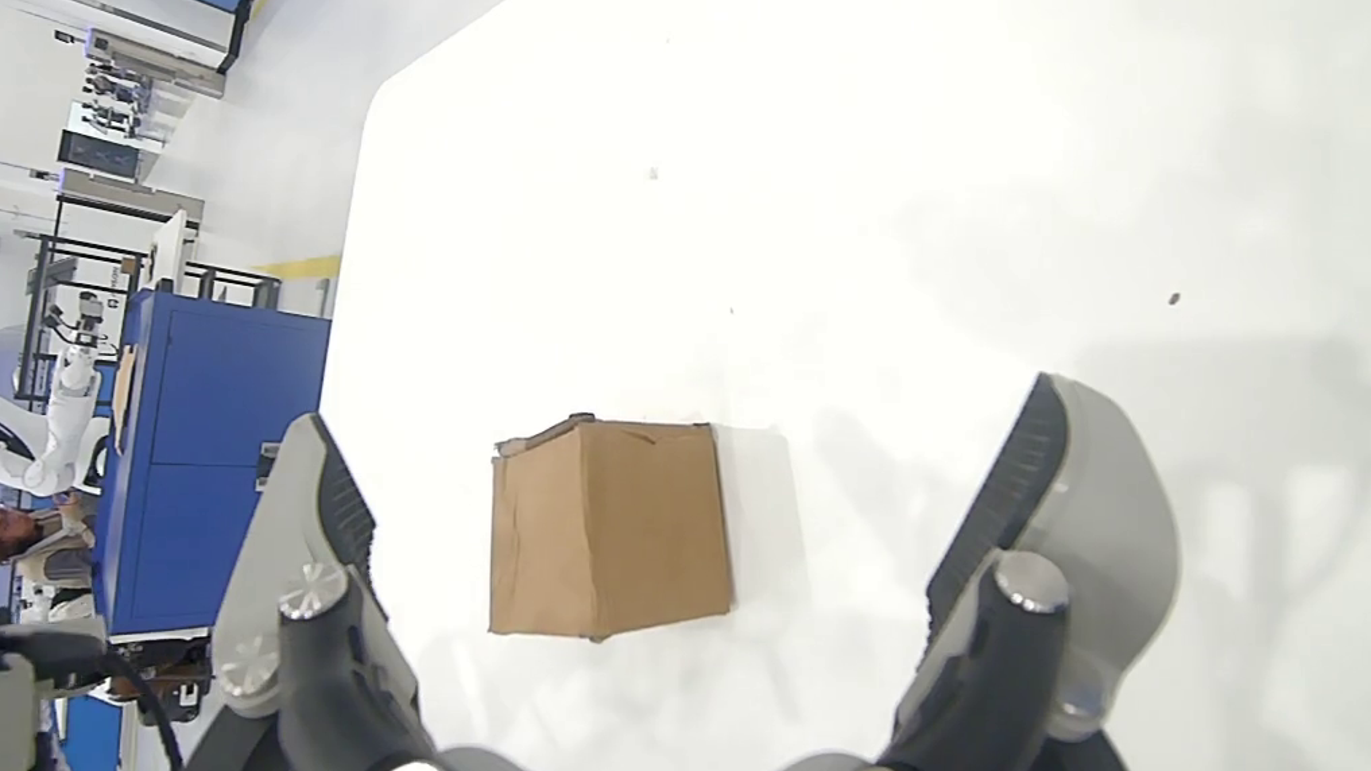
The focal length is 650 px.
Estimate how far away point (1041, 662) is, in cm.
6.9
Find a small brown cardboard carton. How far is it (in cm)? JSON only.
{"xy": [608, 535], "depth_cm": 26.2}
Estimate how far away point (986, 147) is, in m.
0.24
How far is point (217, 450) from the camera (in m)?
1.21
